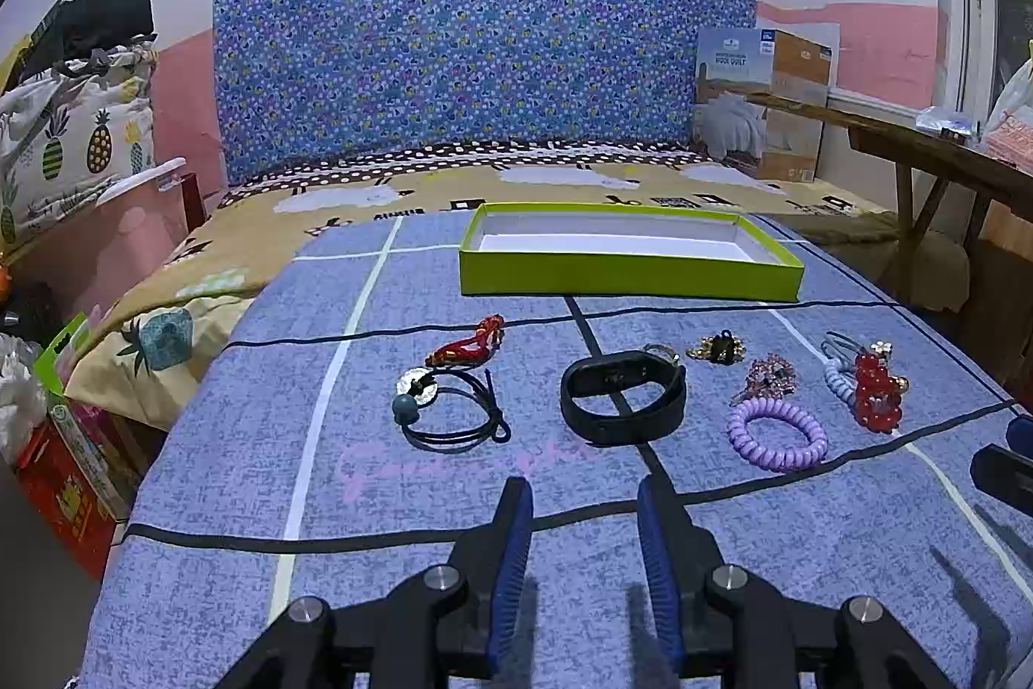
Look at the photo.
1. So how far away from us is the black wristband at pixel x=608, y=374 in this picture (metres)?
Estimated at 0.241 metres.
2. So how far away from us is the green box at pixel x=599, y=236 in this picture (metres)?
Estimated at 0.459 metres.
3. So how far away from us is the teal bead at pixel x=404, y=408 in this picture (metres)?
Estimated at 0.212 metres.
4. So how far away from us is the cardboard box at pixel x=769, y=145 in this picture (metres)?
Estimated at 1.255 metres.
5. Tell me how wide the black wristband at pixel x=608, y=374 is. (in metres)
My estimate is 0.062 metres.
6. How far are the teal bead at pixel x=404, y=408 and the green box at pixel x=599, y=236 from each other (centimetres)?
31.0 centimetres or so.
